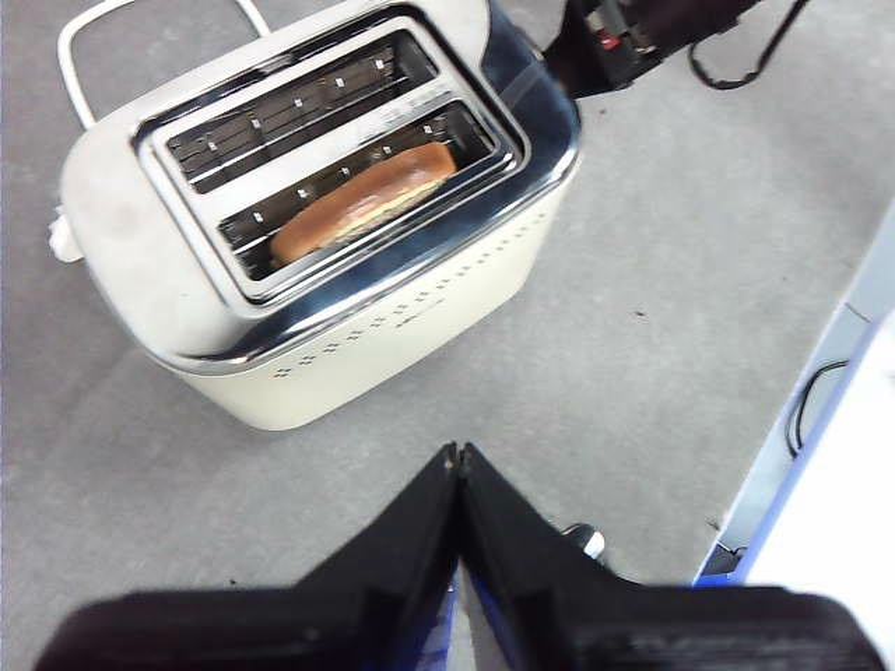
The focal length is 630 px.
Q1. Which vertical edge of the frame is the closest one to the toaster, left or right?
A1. left

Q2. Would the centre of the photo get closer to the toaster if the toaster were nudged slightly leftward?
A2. no

